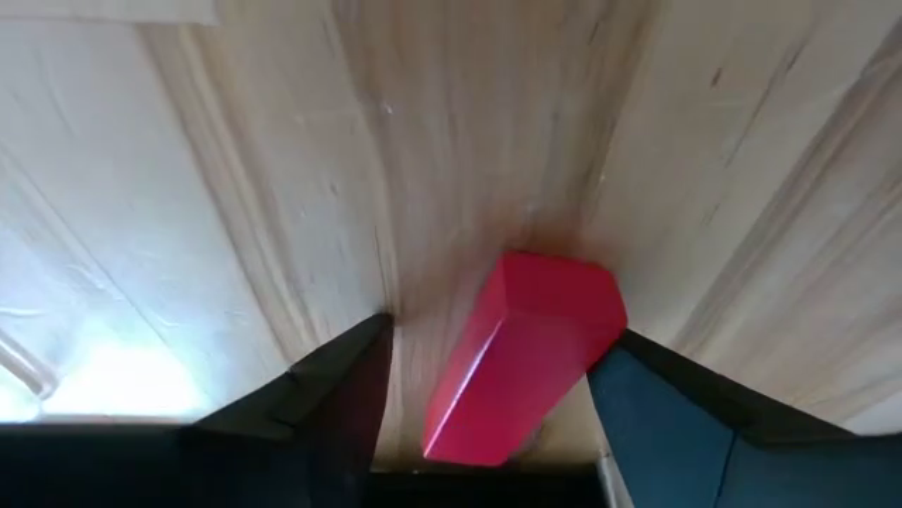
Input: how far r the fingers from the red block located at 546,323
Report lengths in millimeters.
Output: 26
